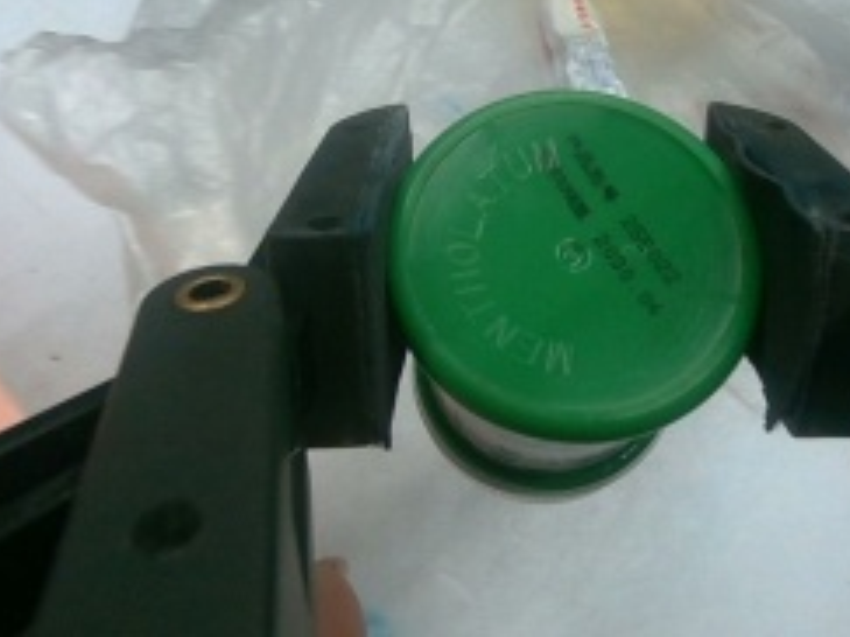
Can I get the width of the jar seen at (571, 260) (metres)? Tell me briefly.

For the jar seen at (571, 260), the width is 0.035 metres.

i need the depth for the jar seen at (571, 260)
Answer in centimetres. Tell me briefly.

The depth of the jar seen at (571, 260) is 7.2 centimetres.

